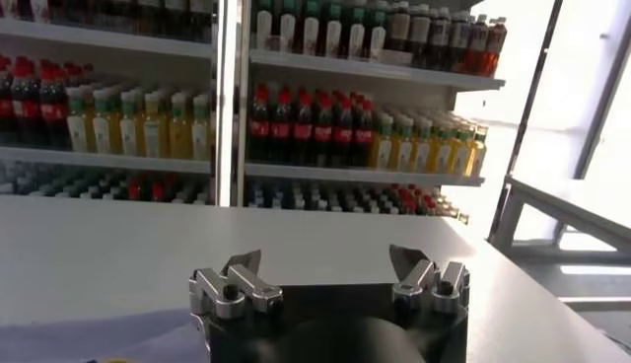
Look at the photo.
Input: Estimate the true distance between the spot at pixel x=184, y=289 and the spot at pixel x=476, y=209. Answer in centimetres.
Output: 193.6 cm.
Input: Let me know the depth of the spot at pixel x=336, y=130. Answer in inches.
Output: 43.5 in.
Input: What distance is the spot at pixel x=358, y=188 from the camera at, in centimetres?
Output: 139.6 cm.
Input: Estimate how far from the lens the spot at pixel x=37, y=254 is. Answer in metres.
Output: 0.387 m.
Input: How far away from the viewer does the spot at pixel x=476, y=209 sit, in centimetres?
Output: 195.6 cm.
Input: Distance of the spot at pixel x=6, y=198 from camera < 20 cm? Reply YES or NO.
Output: NO.
